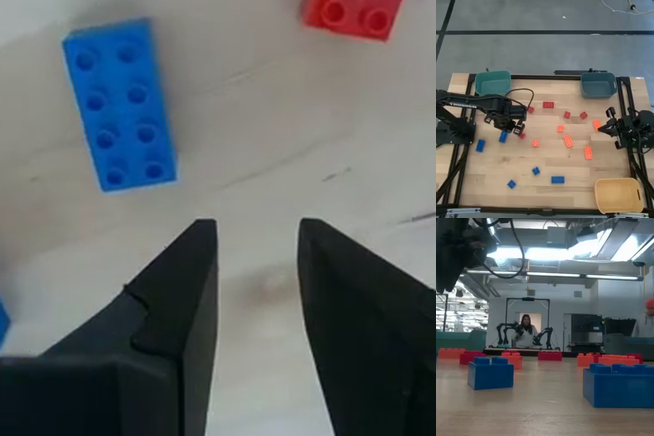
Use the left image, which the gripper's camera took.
<question>Length of the blue rectangular plastic block located at (117, 105) (longest side)?</question>
<answer>It comes to about 6.6 centimetres.</answer>
<question>How wide is the blue rectangular plastic block located at (117, 105), for grasping purposes?</question>
<answer>About 3.3 centimetres, judging by the image.</answer>
<question>Range to the blue rectangular plastic block located at (117, 105)?</question>
<answer>Estimated at 21.5 centimetres.</answer>
